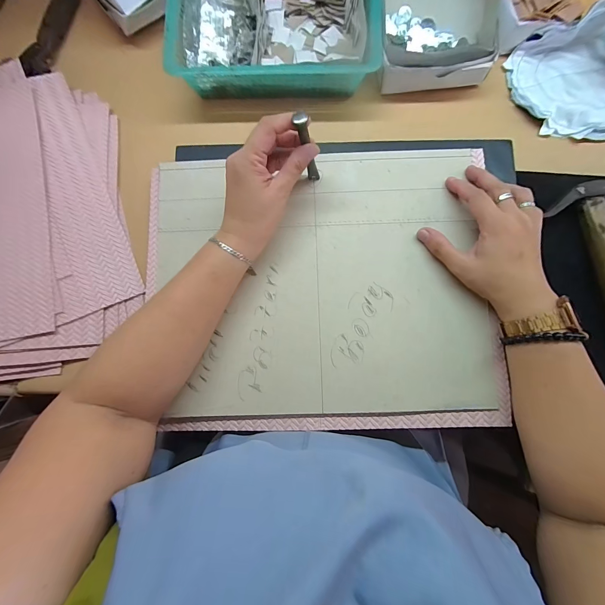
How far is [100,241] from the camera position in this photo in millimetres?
358

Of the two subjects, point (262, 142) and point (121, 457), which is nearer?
point (121, 457)

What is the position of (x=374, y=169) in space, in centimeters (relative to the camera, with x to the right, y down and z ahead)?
(8.4, -15.6, 33.8)

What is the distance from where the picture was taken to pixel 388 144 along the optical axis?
0.361m

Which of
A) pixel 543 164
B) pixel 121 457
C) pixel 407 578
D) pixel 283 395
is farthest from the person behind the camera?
pixel 543 164

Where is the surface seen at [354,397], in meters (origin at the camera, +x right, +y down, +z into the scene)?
(0.056, 0.102, 0.312)

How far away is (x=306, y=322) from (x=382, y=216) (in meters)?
0.151

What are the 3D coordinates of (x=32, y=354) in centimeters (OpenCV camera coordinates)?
(-31.0, 6.0, 33.3)

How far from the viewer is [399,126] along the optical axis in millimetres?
378

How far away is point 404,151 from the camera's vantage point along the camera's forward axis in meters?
0.347

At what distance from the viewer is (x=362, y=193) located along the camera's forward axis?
1.108 feet

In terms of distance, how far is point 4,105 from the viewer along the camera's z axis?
362 millimetres

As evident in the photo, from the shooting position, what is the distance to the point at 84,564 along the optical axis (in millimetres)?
171

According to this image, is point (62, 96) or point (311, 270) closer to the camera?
point (311, 270)

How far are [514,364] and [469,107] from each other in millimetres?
323

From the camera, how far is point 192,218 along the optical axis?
34.3 centimetres

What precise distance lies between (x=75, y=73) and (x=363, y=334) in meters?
0.497

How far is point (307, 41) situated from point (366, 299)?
34.2 centimetres

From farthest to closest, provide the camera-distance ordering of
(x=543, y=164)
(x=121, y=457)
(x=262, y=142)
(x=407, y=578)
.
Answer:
(x=543, y=164) → (x=262, y=142) → (x=121, y=457) → (x=407, y=578)

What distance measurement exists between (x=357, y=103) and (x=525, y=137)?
0.217 metres

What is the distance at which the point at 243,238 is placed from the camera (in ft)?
0.940

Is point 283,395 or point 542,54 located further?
point 542,54

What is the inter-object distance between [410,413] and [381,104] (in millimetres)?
392
